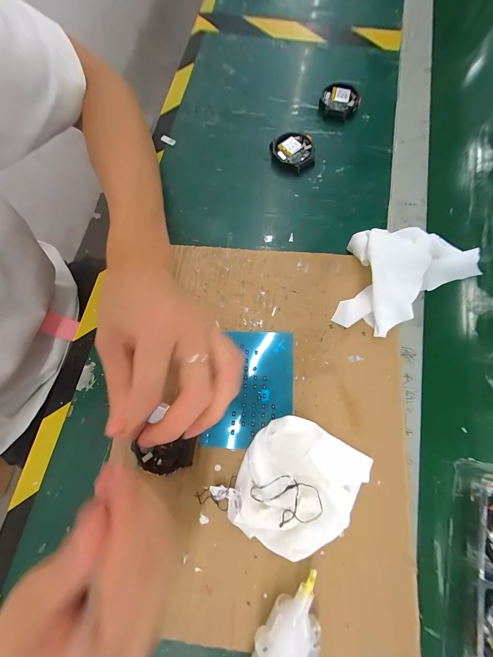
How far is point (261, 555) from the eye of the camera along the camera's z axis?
0.610 feet

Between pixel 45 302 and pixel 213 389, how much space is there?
1.059 feet

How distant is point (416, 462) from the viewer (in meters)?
0.210

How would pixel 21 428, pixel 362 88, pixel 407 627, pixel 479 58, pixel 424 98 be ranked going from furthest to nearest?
pixel 479 58, pixel 21 428, pixel 362 88, pixel 424 98, pixel 407 627

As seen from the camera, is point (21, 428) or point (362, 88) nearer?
point (362, 88)

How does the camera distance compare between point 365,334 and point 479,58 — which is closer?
point 365,334

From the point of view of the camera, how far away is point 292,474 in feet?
0.623

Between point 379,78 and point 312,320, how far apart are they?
0.381 metres

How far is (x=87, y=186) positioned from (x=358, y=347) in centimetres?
108.4

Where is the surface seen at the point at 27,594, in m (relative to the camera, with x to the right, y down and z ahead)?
(-0.106, 0.130, 0.117)

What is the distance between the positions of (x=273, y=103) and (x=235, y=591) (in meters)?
0.520

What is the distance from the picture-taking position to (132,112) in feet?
0.895

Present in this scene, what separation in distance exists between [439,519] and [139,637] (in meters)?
0.251

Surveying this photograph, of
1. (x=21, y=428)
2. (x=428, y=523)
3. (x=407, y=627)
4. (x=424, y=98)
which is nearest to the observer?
(x=407, y=627)

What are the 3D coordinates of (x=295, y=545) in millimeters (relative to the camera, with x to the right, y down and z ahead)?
(36, 158, 174)

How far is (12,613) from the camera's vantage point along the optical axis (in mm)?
116

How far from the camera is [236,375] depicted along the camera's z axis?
160 mm

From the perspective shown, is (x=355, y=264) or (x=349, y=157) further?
(x=349, y=157)

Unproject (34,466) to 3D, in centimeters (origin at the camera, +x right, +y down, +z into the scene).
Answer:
(-19.7, 12.9, 22.3)

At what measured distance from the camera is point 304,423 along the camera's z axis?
7.76 inches

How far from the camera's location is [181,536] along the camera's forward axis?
0.628 ft

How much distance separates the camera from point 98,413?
0.224 metres

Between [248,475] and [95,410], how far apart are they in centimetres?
15.2
